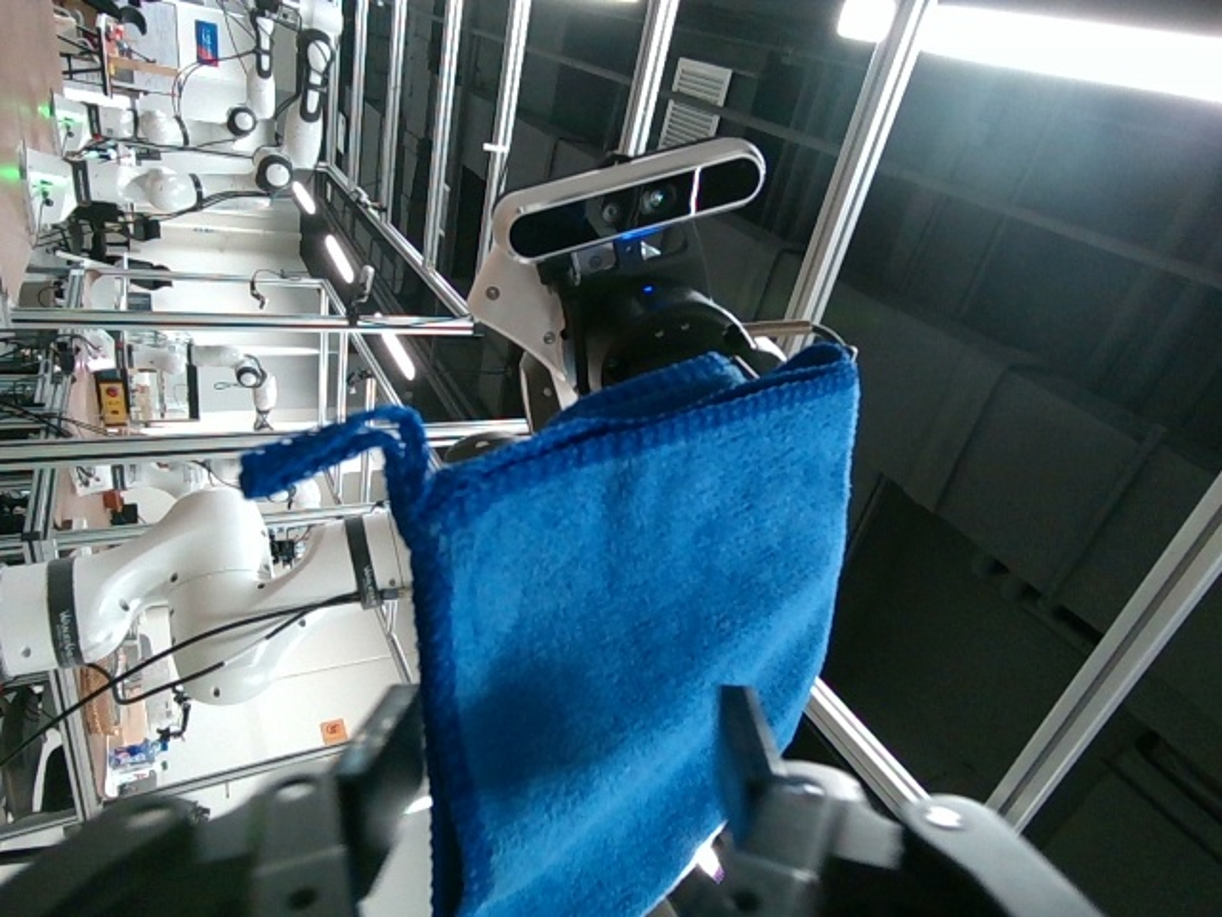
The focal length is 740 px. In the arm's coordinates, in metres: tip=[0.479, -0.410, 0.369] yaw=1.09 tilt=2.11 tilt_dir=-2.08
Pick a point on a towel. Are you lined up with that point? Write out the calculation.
Towel: at (631, 562)
Going straight down, the gripper lands at: (570, 746)
Error right in the picture ≈ 0.014 m
Error up in the picture ≈ -0.044 m, after correcting for the viewing angle (in raw pixels, the point is above the landing spot)
Picture right, in the arm's axes = (cos(yaw), sin(yaw)) = (cos(1.09), sin(1.09)) = (0.462, 0.887)
Picture up, in the arm's axes = (-sin(yaw), cos(yaw)) = (-0.887, 0.462)
Move = error right × picture right + error up × picture up = 0.014 × (0.462, 0.887) + (-0.044) × (-0.887, 0.462) = (0.045, -0.008) m
Goal = tip + move = (0.479, -0.410) + (0.045, -0.008) = (0.524, -0.418) m
Length of the move = √(0.045² + (-0.008)²) = 0.046 m
Lined up (within 0.02 m)? 0.046 ≥ 0.02, so no
